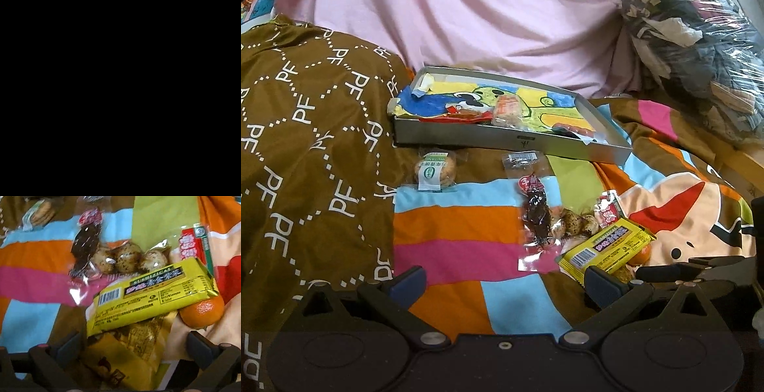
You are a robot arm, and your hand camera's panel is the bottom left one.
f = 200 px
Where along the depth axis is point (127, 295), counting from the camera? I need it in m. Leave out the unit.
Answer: 0.166
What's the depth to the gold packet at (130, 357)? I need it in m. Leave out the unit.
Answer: 0.127
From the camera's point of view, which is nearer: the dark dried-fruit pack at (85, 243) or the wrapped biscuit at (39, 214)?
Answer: dark dried-fruit pack
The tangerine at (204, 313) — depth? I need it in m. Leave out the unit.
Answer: 0.144
